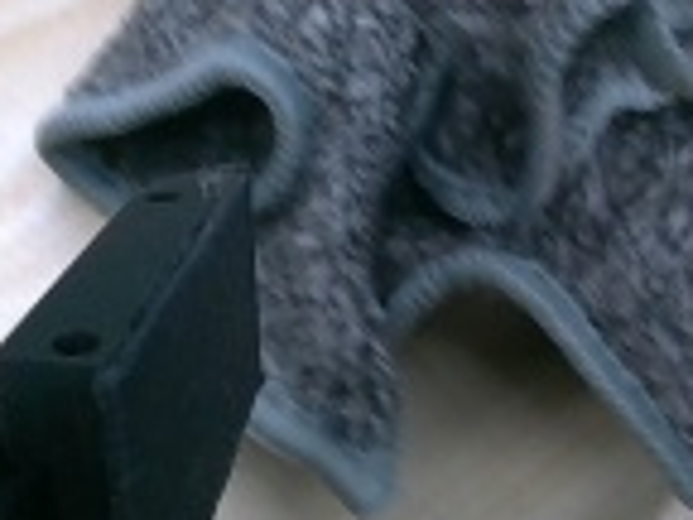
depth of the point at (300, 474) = 141 mm
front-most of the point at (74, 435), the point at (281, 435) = the point at (74, 435)
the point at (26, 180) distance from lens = 159 mm
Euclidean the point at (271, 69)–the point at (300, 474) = 54 mm
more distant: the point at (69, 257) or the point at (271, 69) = the point at (69, 257)
